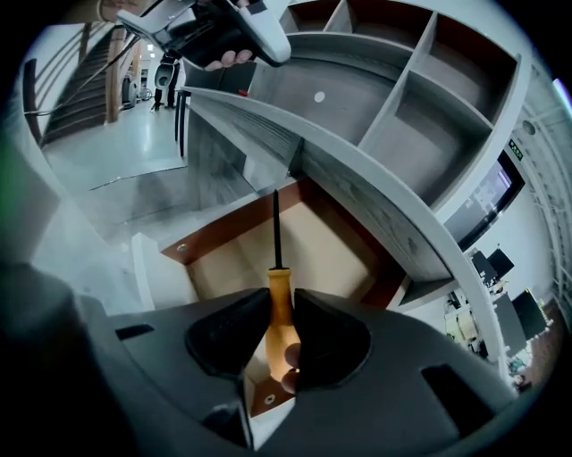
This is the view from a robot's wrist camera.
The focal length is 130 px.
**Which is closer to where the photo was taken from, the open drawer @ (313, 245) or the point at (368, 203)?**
The point at (368, 203)

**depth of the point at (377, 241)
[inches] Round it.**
7 inches

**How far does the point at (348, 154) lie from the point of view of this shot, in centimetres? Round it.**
7 centimetres

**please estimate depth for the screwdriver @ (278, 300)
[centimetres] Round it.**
10 centimetres

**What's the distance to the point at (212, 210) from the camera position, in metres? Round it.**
0.87 metres

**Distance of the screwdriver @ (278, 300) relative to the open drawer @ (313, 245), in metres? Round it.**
0.11 metres

